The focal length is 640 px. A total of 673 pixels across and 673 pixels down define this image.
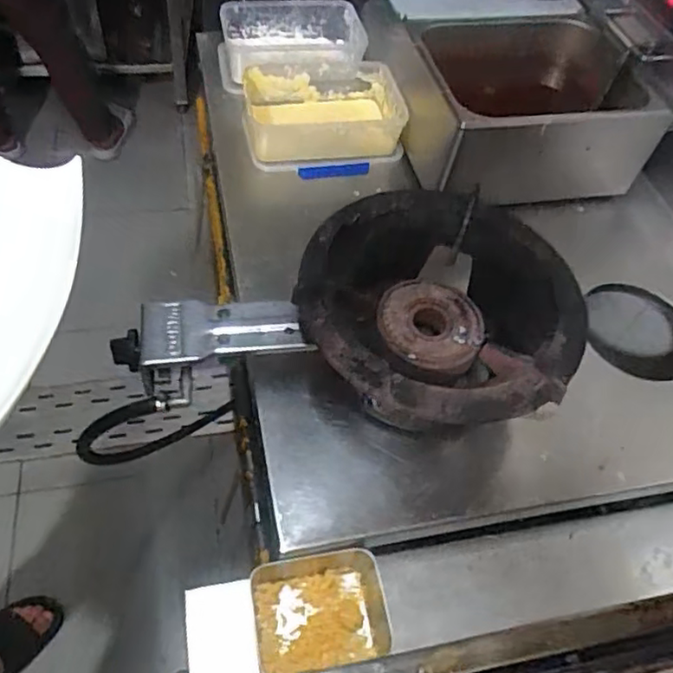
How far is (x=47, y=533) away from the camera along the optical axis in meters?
1.355

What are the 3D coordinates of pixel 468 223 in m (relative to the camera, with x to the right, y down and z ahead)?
(0.159, -0.139, 0.776)

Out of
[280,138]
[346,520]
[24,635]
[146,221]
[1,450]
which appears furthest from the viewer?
[146,221]

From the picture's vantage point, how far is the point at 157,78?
2.063 m

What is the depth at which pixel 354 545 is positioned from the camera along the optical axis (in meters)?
0.700

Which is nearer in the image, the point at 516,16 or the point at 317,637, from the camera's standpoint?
the point at 317,637

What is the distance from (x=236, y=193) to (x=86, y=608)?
86.0cm

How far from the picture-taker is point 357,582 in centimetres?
73.2

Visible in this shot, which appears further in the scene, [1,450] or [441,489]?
[1,450]

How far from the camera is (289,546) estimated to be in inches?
26.86

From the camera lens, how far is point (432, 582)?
770 mm

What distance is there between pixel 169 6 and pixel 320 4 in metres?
0.915

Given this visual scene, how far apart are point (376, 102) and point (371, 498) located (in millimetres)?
710

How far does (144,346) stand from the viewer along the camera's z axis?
0.700 m

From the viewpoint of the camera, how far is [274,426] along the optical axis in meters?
0.760

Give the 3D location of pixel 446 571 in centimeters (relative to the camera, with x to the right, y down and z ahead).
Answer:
(12.5, 26.8, 77.3)

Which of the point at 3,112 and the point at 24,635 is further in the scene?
the point at 3,112

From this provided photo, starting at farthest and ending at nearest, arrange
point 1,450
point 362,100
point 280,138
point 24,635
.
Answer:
point 1,450 > point 24,635 > point 362,100 > point 280,138

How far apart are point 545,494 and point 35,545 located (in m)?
1.072

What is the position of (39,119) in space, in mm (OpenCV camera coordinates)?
(-924, -675, 1873)

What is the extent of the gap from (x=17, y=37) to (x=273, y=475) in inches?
65.56

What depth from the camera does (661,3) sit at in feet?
3.072

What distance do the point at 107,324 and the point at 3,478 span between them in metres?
0.419
